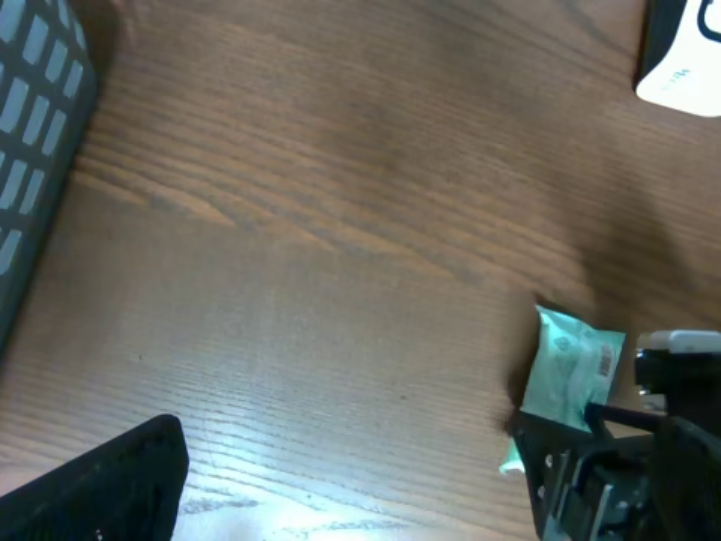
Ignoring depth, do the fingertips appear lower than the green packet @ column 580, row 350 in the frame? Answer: Yes.
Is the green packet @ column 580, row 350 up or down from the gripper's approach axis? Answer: Down.
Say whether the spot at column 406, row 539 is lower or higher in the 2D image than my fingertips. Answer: Lower.
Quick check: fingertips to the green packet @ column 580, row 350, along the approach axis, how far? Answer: 0.236 meters.
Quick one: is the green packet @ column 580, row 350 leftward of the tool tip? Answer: No.
